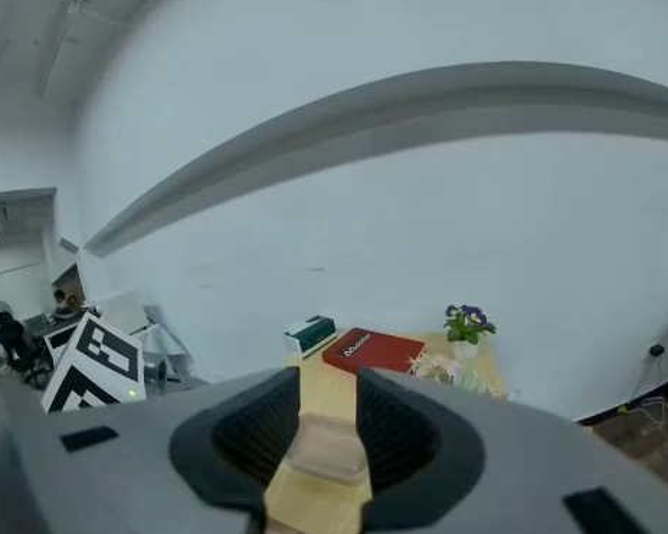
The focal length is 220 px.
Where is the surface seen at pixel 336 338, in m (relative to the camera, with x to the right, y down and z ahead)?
(0.008, 0.250, 0.736)

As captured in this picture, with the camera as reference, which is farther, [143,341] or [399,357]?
[143,341]

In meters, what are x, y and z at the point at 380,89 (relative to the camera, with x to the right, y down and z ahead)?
(0.126, -0.468, 0.475)

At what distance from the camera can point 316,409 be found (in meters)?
0.447

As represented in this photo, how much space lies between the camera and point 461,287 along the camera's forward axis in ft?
2.082

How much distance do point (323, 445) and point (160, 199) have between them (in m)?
1.271

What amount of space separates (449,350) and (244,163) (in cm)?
95.0

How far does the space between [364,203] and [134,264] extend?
1.590 m

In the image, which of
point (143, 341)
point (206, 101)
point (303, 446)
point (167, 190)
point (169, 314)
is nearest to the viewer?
point (303, 446)

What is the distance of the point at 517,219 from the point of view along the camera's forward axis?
53.6 cm

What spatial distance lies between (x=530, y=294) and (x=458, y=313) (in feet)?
1.108

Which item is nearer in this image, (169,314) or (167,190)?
(167,190)

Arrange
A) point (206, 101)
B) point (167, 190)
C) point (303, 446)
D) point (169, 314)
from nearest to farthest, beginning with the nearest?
point (303, 446)
point (206, 101)
point (167, 190)
point (169, 314)

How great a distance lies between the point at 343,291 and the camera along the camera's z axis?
2.497 ft

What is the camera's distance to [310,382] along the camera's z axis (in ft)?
1.776

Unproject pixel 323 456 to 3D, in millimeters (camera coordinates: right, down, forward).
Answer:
(-18, 342, 320)

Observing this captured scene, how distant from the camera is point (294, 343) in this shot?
644 mm

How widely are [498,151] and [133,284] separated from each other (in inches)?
85.43

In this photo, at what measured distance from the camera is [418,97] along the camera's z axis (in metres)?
0.522

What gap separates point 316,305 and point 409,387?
73.7 cm

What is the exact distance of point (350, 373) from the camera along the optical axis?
21.63 inches

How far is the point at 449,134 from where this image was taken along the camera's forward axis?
0.540m

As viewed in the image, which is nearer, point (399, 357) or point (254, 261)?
point (399, 357)
